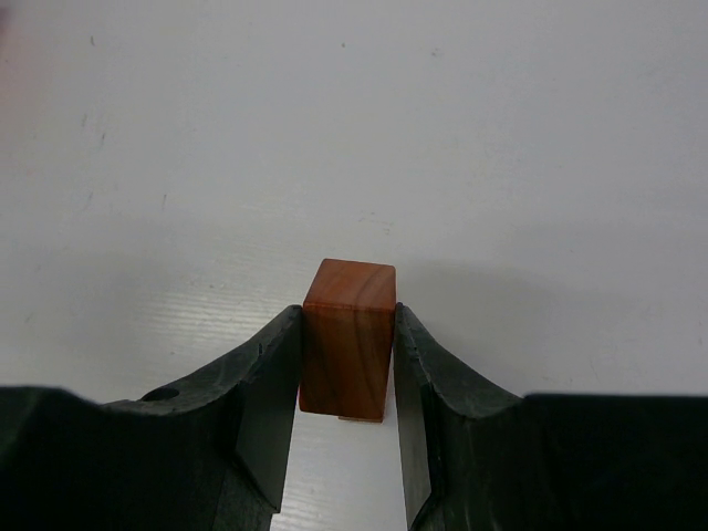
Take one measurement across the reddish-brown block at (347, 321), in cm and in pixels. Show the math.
True size: about 5.8 cm
Edge pixels: (338, 415), (354, 261)
Size in the image = sqrt((354 - 338)^2 + (415 - 261)^2) = 155 px
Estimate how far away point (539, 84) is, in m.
0.369
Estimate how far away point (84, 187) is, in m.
0.360
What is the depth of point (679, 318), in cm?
30.6
